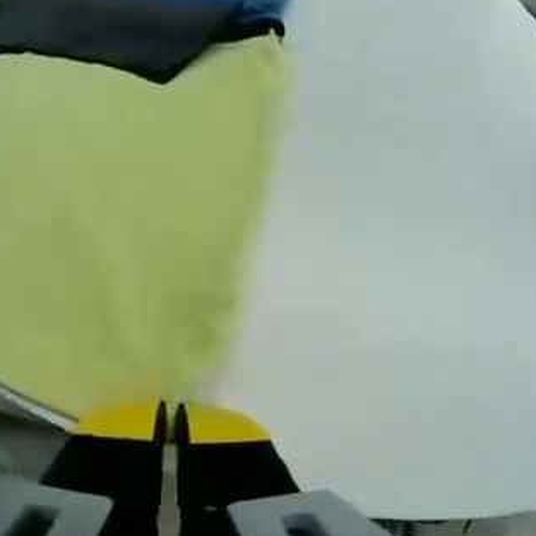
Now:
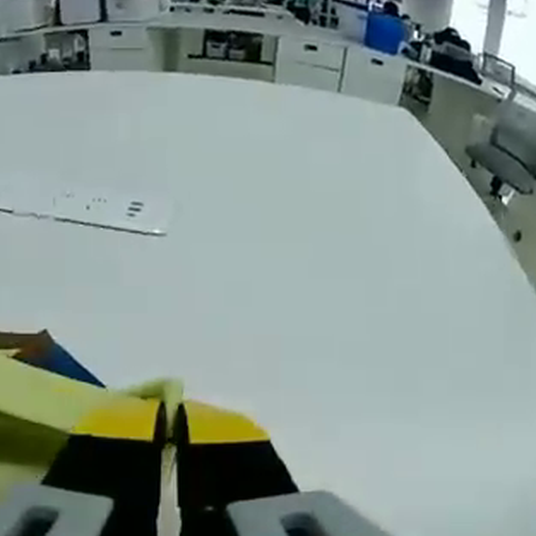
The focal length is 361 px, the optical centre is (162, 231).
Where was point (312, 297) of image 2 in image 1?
out of view
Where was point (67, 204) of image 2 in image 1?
out of view
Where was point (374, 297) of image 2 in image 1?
out of view
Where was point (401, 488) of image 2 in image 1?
[441, 27]
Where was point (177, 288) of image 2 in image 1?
out of view
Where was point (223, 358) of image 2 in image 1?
out of view
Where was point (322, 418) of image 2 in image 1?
out of view
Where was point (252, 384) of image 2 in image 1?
out of view
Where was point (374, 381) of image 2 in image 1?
out of view
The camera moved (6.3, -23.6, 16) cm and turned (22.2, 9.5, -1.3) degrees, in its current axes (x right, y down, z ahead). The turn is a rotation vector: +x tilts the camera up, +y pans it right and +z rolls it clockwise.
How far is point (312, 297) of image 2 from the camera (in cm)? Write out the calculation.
In image 1: out of view, so can't triangulate
Estimated depth ≈ 27.4 cm
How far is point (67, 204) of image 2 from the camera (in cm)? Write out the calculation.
In image 1: out of view, so can't triangulate
Estimated depth ≈ 37.9 cm
